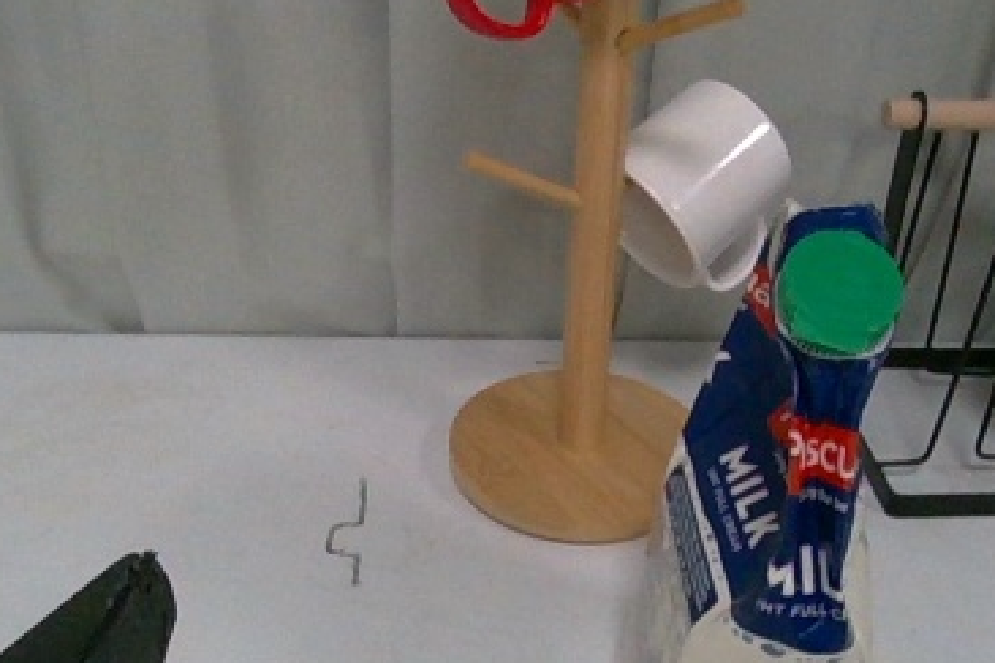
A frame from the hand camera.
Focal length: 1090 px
**Question:** What is the distance between the camera and the green cap located at 838,292, in m? Leave out the unit.
**Answer:** 0.269

**Question:** From this photo, how wide is the green cap located at 838,292, in m? Leave out the unit.
**Answer:** 0.030

